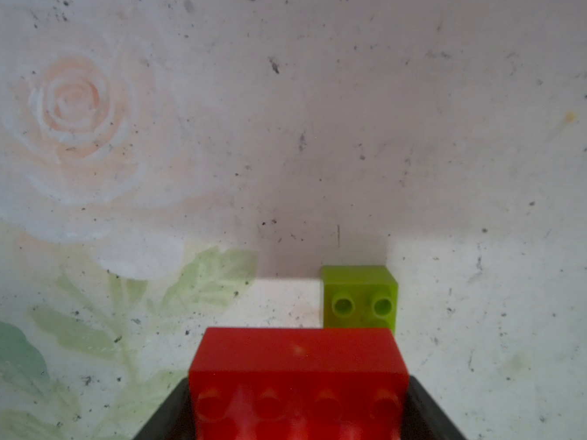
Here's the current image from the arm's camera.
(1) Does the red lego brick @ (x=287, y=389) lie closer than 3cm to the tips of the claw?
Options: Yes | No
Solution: Yes
